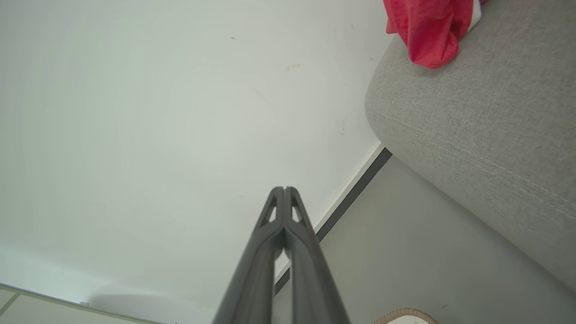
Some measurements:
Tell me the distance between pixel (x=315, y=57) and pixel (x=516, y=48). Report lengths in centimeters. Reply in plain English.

Straight line: 47.7 centimetres.

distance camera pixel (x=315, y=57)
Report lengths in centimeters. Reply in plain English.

57.2 centimetres from the camera.

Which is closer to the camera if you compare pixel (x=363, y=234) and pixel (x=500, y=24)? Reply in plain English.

Pixel (x=500, y=24) is in front.

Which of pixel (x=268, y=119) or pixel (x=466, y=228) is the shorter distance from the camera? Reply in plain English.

Looks like pixel (x=466, y=228).

